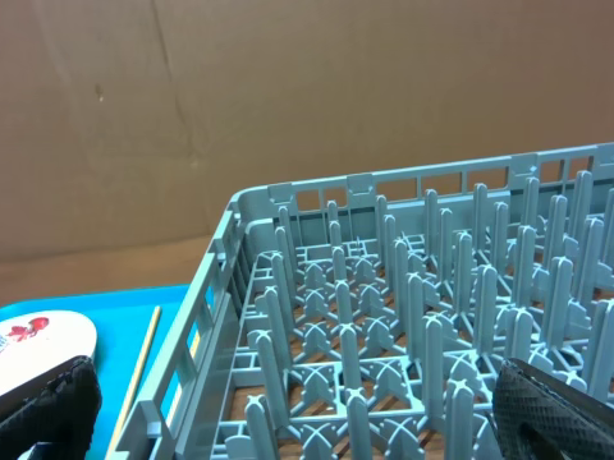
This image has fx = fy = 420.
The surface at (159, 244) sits 24.8 in from the camera.
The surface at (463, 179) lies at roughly 18.6 in from the camera.
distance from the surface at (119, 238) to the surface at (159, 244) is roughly 2.6 in
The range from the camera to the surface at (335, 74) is 21.5 in.
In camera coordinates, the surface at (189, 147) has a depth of 22.8 in.
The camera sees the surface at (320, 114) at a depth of 22.3 in.
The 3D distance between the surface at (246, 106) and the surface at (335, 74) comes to 5.0 in.
